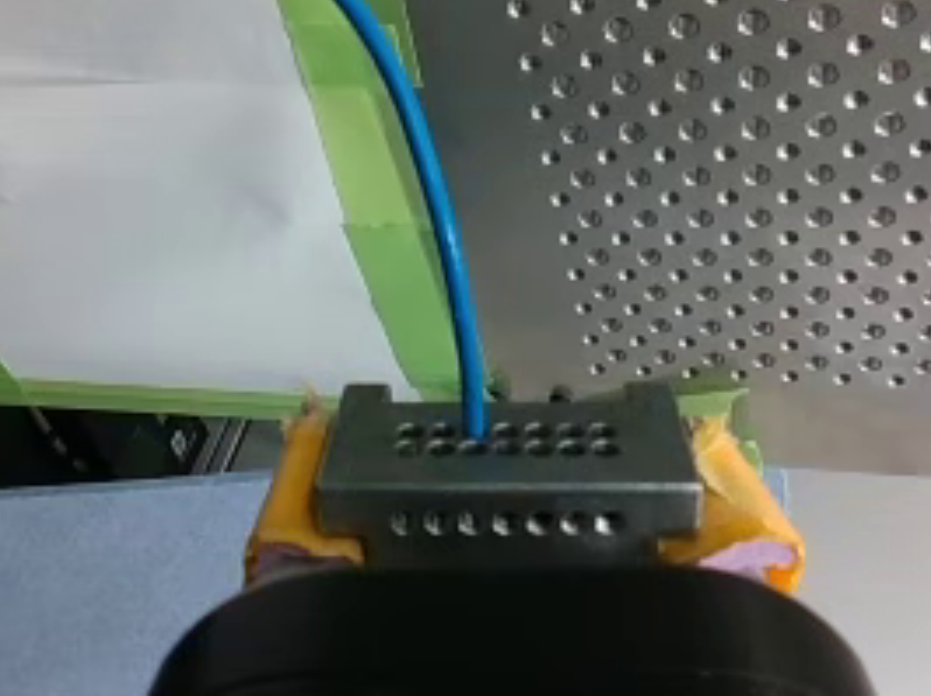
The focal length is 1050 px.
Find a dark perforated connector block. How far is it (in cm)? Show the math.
Position in the image: (558, 494)
Edge pixels: (320, 475), (694, 475)
Apparent span = 694 - 320 = 374 px
Real span ≈ 4.0 cm
Depth = focal length * real span / apparent span = 1050 * 4.0 / 374 = 11.2 cm
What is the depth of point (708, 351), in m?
0.434
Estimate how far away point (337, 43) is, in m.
0.354
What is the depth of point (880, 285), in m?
0.385
